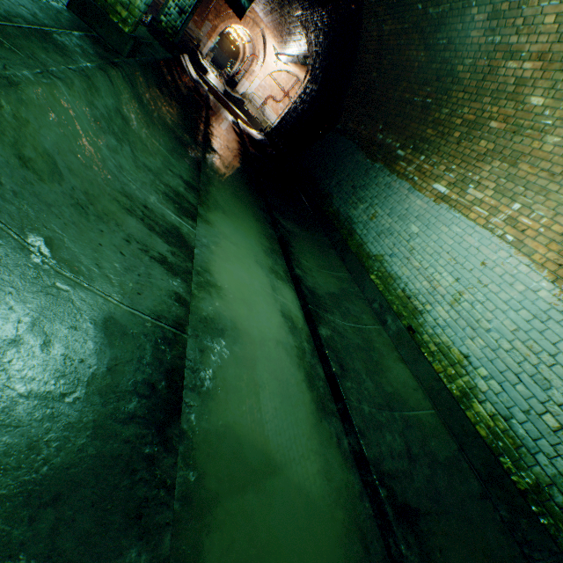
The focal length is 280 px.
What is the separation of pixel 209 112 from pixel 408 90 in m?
5.89

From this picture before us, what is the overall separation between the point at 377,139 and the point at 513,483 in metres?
6.70

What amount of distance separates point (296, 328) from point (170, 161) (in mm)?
2391

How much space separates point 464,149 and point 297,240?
3.16 metres

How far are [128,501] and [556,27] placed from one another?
6.11 meters

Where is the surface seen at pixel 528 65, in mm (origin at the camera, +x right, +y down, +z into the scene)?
(3414, -2988, 3895)

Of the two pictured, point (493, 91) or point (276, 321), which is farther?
point (493, 91)

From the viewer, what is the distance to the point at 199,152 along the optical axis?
4465 mm

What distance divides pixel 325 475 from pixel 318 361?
45.2 inches

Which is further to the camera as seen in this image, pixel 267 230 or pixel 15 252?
pixel 267 230

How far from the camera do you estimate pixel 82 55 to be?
2.43 metres

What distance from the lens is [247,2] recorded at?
657 cm

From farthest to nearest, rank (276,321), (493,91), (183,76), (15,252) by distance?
(183,76), (493,91), (276,321), (15,252)

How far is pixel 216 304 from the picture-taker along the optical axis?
7.60 ft

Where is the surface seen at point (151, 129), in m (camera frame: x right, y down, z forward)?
(-1.52, -1.77, 3.29)

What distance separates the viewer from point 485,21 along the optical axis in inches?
172

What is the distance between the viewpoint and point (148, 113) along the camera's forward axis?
3420 millimetres

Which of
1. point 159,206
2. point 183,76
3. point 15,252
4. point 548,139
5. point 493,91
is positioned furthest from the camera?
point 183,76

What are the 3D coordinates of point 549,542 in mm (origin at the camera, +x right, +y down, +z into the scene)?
(2152, 2096, 2262)

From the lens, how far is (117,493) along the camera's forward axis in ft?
3.09

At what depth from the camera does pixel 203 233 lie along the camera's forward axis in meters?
3.00

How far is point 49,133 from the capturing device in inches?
61.0

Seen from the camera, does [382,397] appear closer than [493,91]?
Yes
